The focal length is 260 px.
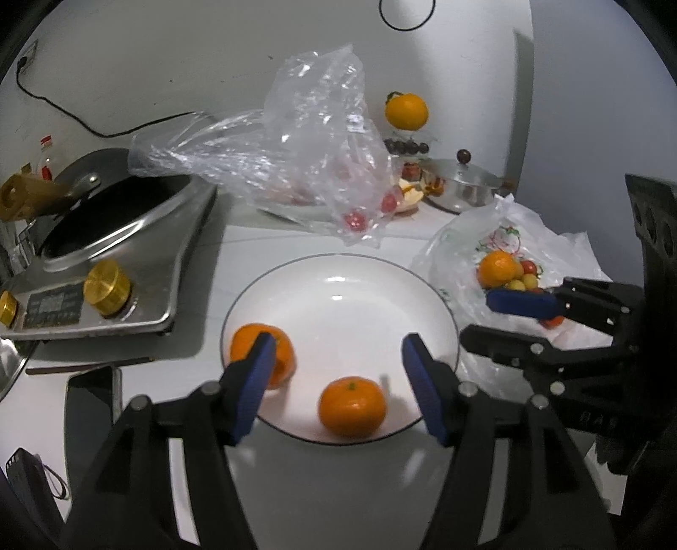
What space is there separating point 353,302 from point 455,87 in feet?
2.41

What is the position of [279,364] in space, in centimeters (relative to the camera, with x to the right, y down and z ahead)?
(-3.7, 5.8, 15.5)

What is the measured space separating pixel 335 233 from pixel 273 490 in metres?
0.30

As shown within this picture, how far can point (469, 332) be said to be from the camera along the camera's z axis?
12.8 centimetres

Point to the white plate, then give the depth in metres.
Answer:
[338,270], 0.252 metres

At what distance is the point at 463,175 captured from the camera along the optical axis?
15.35 inches

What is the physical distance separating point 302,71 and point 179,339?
293 mm

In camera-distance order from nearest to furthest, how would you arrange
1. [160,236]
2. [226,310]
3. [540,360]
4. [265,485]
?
[540,360], [265,485], [160,236], [226,310]

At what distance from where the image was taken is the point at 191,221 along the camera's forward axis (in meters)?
0.22

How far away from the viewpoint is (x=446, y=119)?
616 mm

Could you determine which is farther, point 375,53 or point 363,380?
point 375,53

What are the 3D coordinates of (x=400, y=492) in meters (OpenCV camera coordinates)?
(0.039, 0.133, 0.112)

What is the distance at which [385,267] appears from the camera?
0.24 m

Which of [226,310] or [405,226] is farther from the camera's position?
[405,226]

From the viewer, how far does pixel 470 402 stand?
65mm

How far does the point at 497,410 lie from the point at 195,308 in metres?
0.26

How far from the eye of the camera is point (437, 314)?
0.20 metres

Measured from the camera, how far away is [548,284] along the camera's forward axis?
0.863 feet
